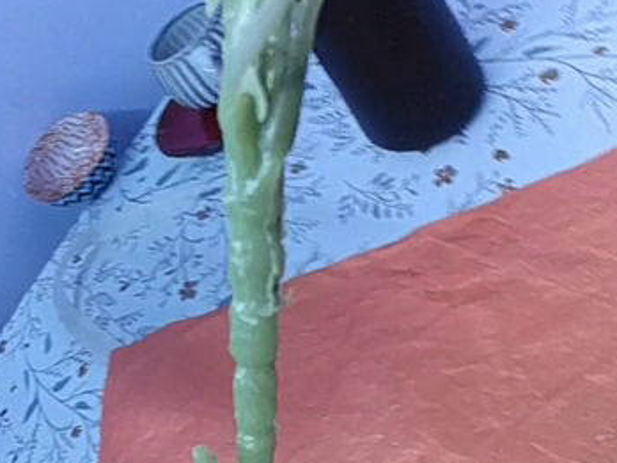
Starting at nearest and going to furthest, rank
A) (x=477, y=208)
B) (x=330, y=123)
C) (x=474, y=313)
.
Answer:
(x=474, y=313) → (x=477, y=208) → (x=330, y=123)

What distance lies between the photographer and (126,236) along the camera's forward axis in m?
0.54

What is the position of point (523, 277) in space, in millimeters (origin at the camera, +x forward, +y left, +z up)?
(313, -117, -25)

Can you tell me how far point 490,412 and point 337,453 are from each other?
8.4cm

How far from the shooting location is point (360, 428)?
1.018 feet

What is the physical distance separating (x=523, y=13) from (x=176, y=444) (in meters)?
0.41

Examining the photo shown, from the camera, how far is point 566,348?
10.94 inches

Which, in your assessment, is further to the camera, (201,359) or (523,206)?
(201,359)

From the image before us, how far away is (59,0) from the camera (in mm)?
616

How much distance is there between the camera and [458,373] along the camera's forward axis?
11.87 inches

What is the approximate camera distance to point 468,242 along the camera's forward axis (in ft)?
1.14

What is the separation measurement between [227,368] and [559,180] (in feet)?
0.78

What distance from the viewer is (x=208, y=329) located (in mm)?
408

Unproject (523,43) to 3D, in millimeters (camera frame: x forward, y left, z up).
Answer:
(416, -162, 138)

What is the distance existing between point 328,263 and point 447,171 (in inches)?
3.88

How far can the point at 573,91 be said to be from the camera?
1.202 feet

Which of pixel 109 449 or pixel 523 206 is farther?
pixel 109 449

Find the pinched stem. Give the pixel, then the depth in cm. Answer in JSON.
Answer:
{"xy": [252, 341], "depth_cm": 7.5}
